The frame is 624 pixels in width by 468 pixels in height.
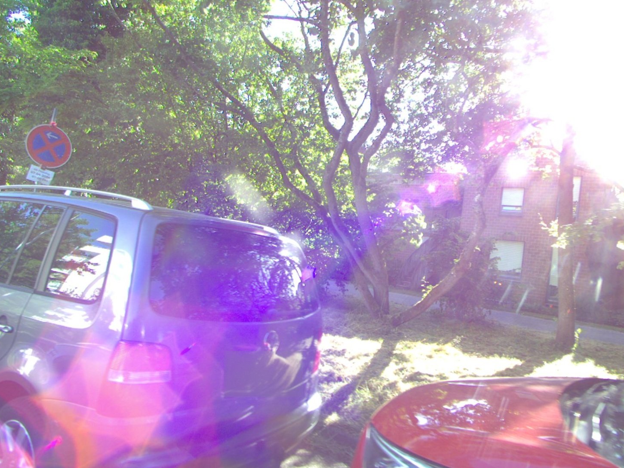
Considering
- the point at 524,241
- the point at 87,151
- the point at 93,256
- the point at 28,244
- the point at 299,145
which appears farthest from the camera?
the point at 524,241

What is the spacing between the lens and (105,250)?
1.97 meters

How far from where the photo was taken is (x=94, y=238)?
2172 millimetres

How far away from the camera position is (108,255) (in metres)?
2.17

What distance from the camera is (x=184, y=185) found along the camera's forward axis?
7.62 metres

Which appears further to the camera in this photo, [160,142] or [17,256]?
[160,142]

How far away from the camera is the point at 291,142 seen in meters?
8.49

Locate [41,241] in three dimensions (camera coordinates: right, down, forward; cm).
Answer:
(-139, 4, 231)

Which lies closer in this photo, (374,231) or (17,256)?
(17,256)

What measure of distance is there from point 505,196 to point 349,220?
38.8 feet

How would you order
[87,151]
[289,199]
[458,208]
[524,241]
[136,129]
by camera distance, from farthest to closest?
[458,208], [524,241], [289,199], [136,129], [87,151]

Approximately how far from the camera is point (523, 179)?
17.8m

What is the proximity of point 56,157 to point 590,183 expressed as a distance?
17878 millimetres

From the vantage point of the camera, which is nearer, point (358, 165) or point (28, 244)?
point (28, 244)

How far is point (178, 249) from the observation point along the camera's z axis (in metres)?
2.07

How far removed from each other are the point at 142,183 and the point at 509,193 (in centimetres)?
1575

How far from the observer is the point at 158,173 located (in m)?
7.68

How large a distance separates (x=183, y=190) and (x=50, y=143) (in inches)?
79.9

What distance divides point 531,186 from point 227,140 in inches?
577

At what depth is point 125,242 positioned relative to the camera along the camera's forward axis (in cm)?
210

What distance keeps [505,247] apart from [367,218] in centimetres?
1284

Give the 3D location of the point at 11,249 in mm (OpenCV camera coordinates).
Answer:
(-1624, 84, 2434)

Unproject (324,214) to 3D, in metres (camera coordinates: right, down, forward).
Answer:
(0.28, -0.38, 8.62)
